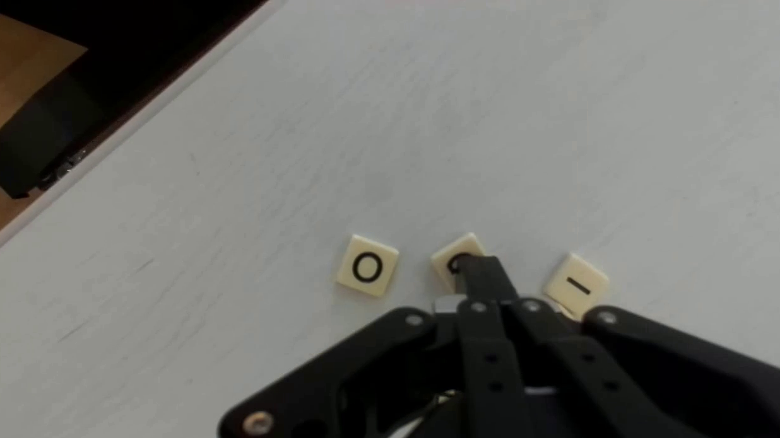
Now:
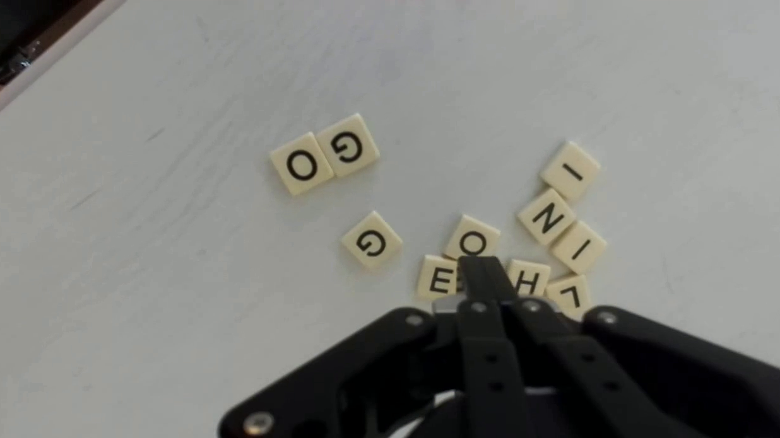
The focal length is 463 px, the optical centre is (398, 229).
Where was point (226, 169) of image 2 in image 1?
[216, 295]
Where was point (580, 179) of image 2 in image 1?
[588, 293]
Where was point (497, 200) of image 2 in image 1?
hidden
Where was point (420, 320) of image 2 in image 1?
on the gripper
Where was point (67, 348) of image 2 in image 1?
out of view
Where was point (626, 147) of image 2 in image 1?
[635, 258]
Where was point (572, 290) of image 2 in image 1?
hidden
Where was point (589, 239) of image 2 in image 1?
hidden
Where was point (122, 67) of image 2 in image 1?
[117, 202]
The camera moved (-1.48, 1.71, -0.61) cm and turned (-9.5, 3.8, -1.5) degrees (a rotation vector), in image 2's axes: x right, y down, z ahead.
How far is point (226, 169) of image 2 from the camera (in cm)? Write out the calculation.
Same point in image 1: (216, 295)
Lens distortion: small
With the camera's turn undone = (216, 295) rotated by (9.5, -3.8, 1.5) degrees = (181, 213)
Disparity in x = 181 − 226 = -45 px
Pixels from centre = 181 − 398 = -217 px
Depth = (focal length × move right − pixels from centre × move ahead) / disparity = (463 × (-1.48) − (-217) × (-0.61)) / (-45) = (-685.24 − 132.37) / (-45) = -817.61 / (-45) = 18.2 cm
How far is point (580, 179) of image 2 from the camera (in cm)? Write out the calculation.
Same point in image 1: (588, 293)
Lens distortion: small
With the camera's turn undone = (588, 293) rotated by (9.5, -3.8, 1.5) degrees = (551, 220)
Disparity in y = 220 − 179 = 41 px
Pixels from centre = 220 − 229 = -9 px
Depth = (focal length × move down − pixels from centre × move ahead) / disparity = (463 × 1.71 − (-9) × (-0.61)) / 41 = (791.73 − 5.49) / 41 = 786.24 / 41 = 19.2 cm
